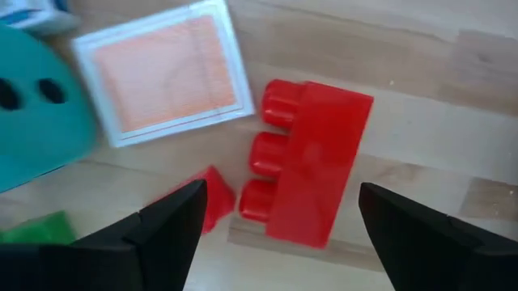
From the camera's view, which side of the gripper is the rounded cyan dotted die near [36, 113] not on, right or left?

right

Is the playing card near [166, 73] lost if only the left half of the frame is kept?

no

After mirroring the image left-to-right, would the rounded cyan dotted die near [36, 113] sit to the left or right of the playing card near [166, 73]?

right

